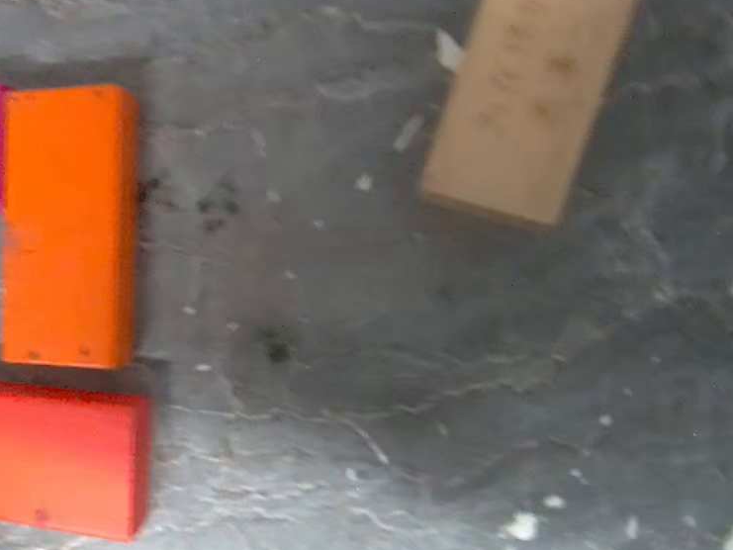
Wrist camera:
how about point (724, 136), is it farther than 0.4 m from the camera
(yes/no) No
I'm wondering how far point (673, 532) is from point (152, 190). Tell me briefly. Straight line: 0.128 m.
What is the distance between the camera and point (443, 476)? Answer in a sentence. That's 0.158 m.
